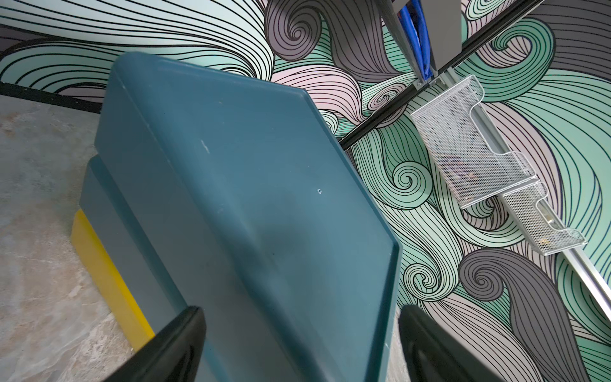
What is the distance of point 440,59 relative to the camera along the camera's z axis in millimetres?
312

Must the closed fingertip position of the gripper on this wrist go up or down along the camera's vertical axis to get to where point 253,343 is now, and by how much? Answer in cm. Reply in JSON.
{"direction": "down", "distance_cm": 2.1}

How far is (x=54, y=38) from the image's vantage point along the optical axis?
250 mm

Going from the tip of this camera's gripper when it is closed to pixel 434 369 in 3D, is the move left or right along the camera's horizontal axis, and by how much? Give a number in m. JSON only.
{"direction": "right", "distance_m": 0.045}

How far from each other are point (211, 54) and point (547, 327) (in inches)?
37.55

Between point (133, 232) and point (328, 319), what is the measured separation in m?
0.134

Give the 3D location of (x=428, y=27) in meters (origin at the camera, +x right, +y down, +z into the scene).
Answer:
(0.144, -0.177, 0.244)

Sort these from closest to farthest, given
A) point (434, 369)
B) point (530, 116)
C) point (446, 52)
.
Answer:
point (434, 369), point (446, 52), point (530, 116)

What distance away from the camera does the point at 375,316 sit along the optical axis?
0.511 ft

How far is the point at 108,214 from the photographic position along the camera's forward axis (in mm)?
145

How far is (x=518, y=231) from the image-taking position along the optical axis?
21.88 inches

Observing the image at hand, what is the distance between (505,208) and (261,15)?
2.333 feet

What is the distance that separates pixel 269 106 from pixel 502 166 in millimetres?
606

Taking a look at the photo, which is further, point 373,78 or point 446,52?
point 373,78

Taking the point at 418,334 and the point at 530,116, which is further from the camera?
the point at 530,116

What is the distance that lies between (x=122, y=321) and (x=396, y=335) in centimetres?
53.7

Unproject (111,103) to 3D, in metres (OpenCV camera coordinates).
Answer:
(-0.101, -0.044, 0.112)

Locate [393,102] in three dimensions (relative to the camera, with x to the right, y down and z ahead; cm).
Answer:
(29.5, -27.1, 69.0)

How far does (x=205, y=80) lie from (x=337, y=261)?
0.464ft

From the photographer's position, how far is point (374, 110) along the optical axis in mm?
705

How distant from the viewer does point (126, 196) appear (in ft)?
0.417

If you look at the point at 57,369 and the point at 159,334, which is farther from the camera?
the point at 57,369

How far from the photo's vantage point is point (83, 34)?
0.846ft

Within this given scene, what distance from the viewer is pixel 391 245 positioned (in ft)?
0.783

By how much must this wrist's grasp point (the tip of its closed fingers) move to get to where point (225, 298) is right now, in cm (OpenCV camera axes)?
(-3.9, -0.1, 1.1)

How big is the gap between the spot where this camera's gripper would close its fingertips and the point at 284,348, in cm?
2.1

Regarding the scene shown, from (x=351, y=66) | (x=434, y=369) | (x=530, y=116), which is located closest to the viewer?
(x=434, y=369)
